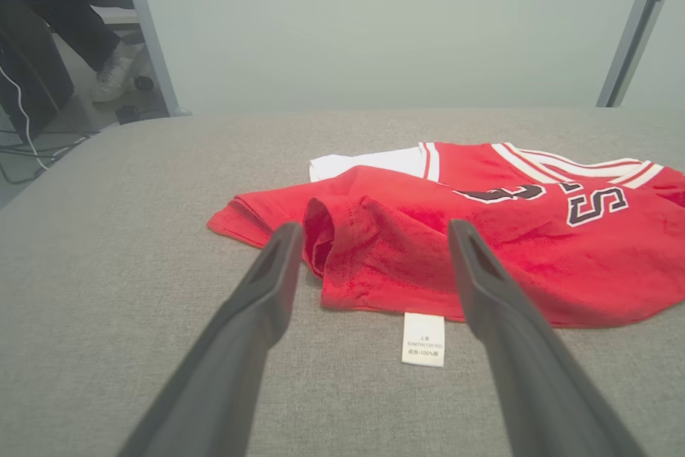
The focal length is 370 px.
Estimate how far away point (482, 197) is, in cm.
26.6
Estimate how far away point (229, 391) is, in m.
0.062
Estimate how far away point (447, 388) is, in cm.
21.5
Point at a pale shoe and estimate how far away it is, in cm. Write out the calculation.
Location: (110, 73)
Edge pixels: (104, 102), (124, 43)
Apparent size = √((124 − 104)² + (102 − 43)²) = 62 px
Actual size ≈ 27.0 cm
Distance from the camera = focal length × actual size / apparent size = 370 × 27.0 / 62 = 161.1 cm
